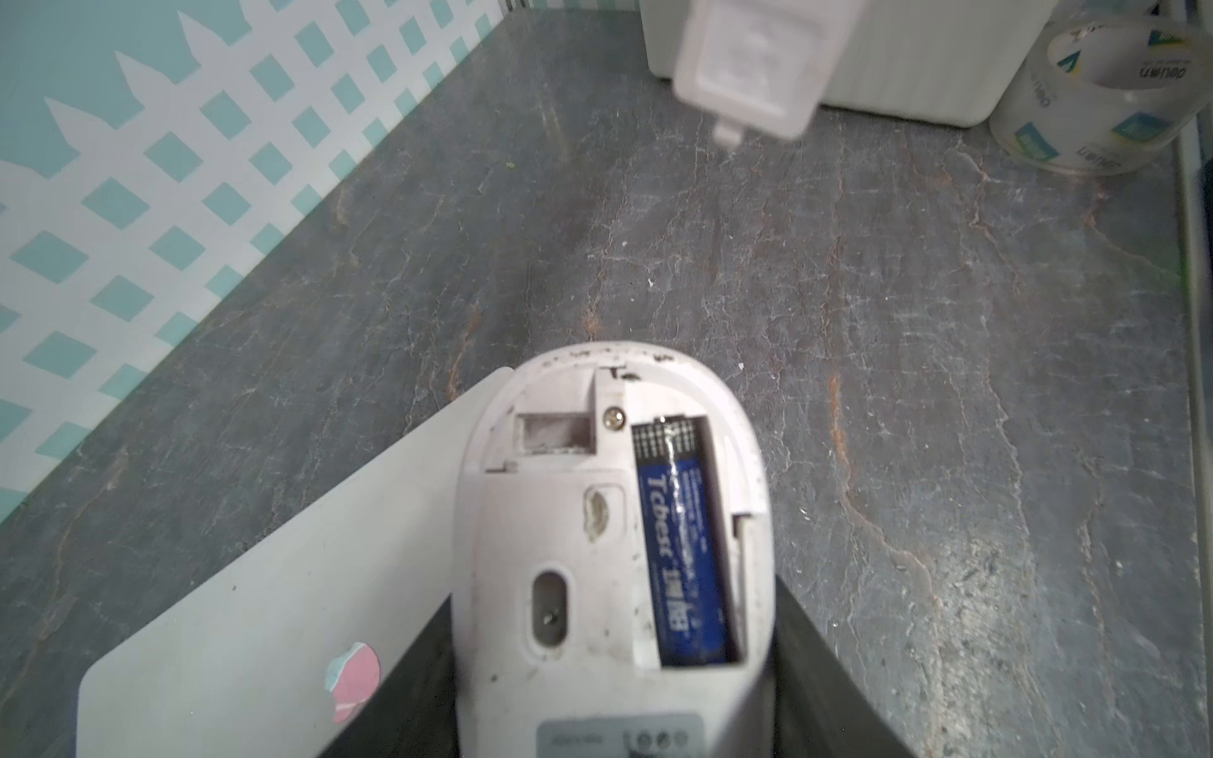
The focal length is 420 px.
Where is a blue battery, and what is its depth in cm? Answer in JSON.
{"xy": [686, 545], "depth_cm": 7.0}
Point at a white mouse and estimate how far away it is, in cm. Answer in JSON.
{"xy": [610, 525], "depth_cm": 7.0}
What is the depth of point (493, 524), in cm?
6.9
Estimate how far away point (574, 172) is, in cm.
41.0
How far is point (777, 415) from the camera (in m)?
0.259
